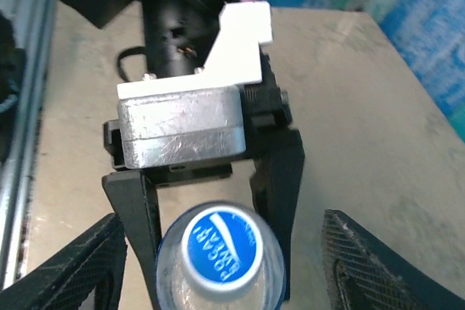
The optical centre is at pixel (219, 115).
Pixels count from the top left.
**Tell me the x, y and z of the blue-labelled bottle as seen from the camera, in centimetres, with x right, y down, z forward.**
(0.0, 4.8, 11.1)

